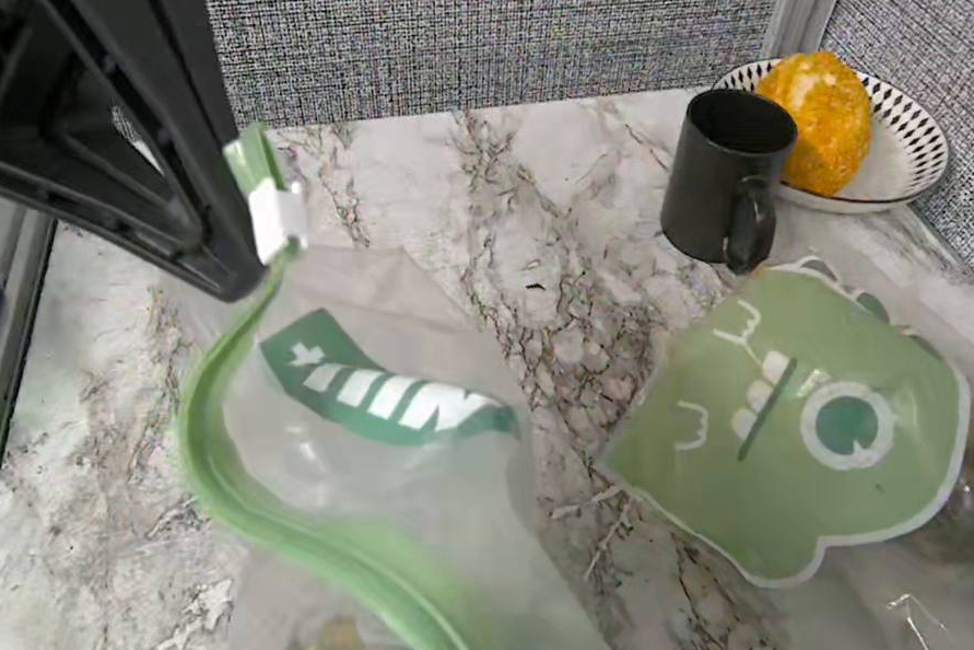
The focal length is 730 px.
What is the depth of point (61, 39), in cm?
15.0
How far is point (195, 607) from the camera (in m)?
0.40
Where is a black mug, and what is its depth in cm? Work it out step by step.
Pixel: (713, 215)
Edges: (673, 164), (772, 189)
Size in pixels = √((772 − 673)² + (189 − 164)²) = 102 px
True size ≈ 7.5 cm
Distance from the camera = focal length × true size ÷ size in pixels = 730 × 7.5 ÷ 102 = 53.7 cm
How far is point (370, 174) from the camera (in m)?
0.65
